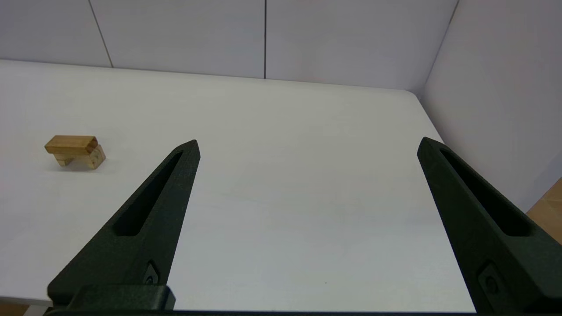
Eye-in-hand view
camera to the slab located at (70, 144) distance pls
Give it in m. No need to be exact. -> The slab located at (70, 144) sits about 0.40 metres away.
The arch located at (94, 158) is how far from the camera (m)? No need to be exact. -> Approximately 0.42 metres.
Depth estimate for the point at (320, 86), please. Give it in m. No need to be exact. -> 0.66 metres, roughly.
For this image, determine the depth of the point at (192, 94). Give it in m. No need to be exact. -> The camera is 0.61 metres from the point at (192, 94).
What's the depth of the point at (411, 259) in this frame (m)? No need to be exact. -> Estimated at 0.32 metres.
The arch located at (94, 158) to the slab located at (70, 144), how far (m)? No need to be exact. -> About 0.04 metres.
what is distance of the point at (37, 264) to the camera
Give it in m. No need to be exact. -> Maybe 0.31 metres.
